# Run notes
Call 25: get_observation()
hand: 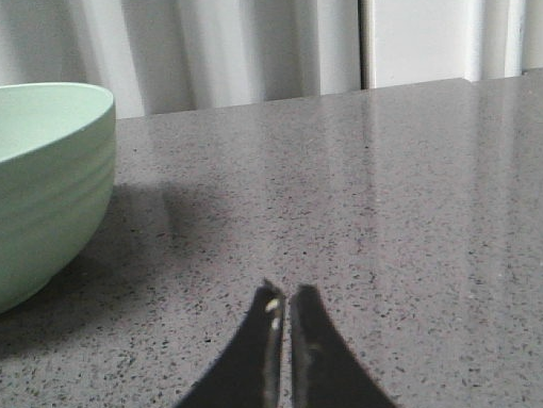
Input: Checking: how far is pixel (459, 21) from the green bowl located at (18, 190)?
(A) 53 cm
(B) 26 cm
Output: A
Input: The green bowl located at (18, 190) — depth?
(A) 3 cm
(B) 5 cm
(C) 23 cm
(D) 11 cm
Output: C
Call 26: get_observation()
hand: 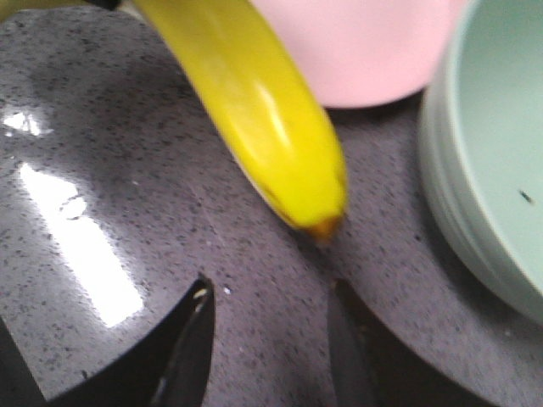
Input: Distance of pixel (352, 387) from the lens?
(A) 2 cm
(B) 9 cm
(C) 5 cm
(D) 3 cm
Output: B
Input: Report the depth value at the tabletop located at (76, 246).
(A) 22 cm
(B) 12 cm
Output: A
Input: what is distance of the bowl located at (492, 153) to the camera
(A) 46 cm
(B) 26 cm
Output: B
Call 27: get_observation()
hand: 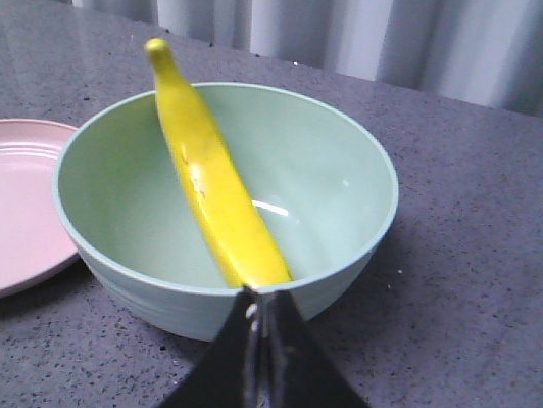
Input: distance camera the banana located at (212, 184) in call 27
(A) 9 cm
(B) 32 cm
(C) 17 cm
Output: B
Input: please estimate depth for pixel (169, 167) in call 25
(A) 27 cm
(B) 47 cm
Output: B
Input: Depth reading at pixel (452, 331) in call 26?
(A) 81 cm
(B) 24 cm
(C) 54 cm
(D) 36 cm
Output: B
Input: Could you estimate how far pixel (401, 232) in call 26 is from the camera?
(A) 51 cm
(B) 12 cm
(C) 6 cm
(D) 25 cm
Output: D
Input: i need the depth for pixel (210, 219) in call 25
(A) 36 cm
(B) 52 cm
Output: A
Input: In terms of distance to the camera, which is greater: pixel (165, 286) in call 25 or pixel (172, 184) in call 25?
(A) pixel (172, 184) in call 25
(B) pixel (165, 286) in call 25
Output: A
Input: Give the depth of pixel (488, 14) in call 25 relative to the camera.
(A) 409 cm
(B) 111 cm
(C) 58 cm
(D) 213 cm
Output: C
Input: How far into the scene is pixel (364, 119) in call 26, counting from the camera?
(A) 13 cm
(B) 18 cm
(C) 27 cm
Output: C
